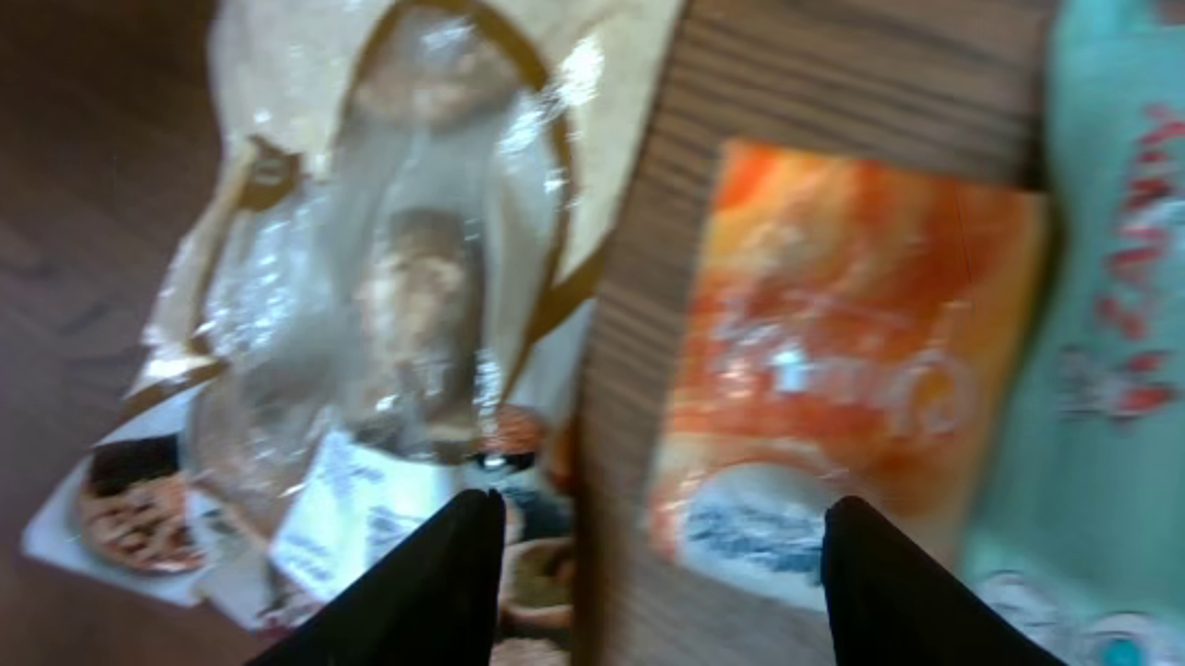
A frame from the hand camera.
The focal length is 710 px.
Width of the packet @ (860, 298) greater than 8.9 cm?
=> no
